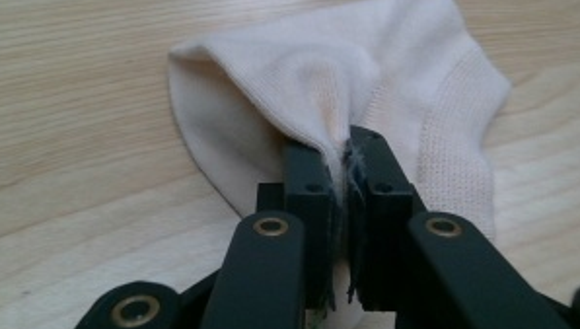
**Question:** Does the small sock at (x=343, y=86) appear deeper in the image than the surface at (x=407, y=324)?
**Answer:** yes

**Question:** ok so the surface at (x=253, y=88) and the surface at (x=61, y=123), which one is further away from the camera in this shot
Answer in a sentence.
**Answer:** Between the surface at (x=253, y=88) and the surface at (x=61, y=123), the one lying at greater depth is the surface at (x=61, y=123).

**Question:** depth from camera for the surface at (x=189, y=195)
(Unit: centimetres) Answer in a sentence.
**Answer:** In camera coordinates, the surface at (x=189, y=195) has a depth of 11.2 centimetres.

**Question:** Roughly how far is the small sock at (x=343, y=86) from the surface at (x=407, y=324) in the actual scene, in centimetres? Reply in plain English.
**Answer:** Straight-line distance, the small sock at (x=343, y=86) to the surface at (x=407, y=324): 5.5 centimetres.

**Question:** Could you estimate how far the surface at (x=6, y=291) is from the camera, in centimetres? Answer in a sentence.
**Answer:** The camera's distance to the surface at (x=6, y=291) comes out to 9.8 centimetres.

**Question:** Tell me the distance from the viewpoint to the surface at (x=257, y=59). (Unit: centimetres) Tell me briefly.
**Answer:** The surface at (x=257, y=59) sits 10.2 centimetres from the camera.

